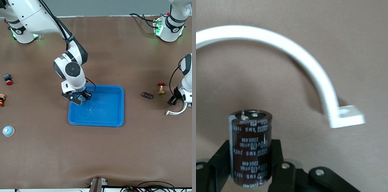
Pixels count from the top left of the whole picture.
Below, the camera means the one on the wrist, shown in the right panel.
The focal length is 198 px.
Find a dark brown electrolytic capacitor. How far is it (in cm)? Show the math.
Pixel: (251, 144)
Edges: (250, 109), (250, 187)
Size in pixels = 187 - 109 = 78 px
Physical size ~ 5.1 cm
Distance from the camera = focal length * physical size / size in pixels = 198 * 5.1 / 78 = 12.9 cm
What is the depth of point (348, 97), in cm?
17.4
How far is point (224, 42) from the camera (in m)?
0.16
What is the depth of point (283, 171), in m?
0.11
